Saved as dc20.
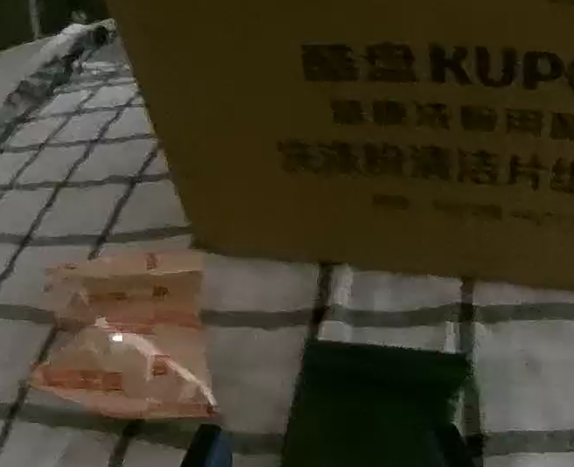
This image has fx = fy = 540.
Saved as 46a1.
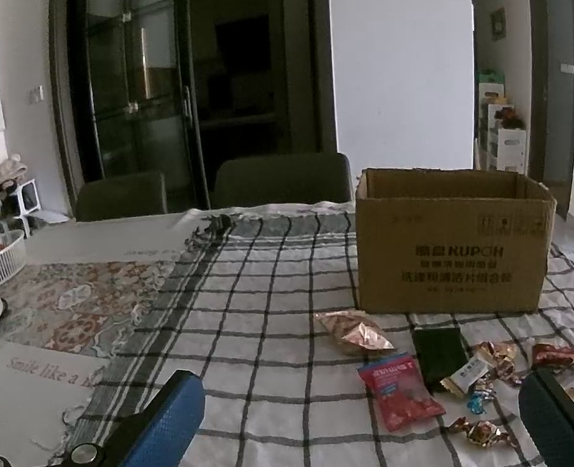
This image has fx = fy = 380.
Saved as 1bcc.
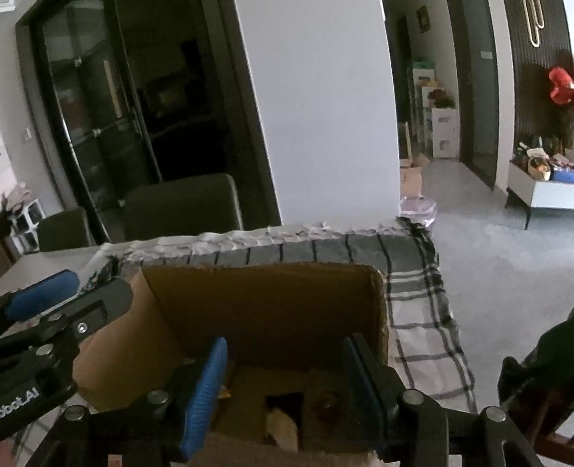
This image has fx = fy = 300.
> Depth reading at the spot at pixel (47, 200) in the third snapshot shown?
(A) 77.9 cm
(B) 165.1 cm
B
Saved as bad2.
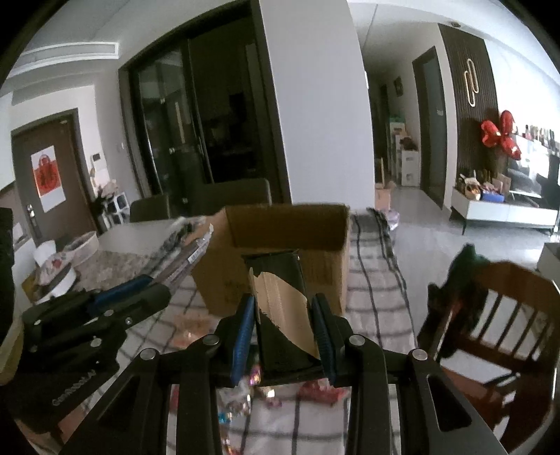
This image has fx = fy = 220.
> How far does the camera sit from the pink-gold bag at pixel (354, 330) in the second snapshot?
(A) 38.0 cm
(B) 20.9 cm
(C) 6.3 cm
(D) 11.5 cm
A
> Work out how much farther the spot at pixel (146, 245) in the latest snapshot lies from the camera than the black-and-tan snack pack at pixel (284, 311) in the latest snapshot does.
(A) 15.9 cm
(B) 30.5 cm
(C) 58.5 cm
C
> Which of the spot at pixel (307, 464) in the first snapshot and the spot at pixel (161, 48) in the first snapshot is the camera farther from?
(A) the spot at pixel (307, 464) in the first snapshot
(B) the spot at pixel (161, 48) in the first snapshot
B
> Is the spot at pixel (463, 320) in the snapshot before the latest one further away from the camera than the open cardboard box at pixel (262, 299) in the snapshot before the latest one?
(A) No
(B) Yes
B
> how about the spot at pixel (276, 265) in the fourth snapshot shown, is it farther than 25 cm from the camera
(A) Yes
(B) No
B
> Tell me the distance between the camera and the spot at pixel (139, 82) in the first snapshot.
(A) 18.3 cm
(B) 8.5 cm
A
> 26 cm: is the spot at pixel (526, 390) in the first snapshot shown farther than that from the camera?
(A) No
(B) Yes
A
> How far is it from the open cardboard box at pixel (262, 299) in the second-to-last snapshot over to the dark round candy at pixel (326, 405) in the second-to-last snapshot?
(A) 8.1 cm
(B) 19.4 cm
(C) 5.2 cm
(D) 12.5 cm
D
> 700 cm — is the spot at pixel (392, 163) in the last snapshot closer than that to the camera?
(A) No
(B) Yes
B
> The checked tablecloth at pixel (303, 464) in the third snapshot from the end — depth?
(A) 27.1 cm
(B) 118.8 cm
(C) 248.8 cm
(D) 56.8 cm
A
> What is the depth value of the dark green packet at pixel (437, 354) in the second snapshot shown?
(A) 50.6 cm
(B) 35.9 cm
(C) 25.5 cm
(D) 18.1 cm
B
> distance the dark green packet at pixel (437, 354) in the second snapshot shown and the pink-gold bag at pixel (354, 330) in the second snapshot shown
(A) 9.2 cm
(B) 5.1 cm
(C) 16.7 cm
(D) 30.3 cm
A
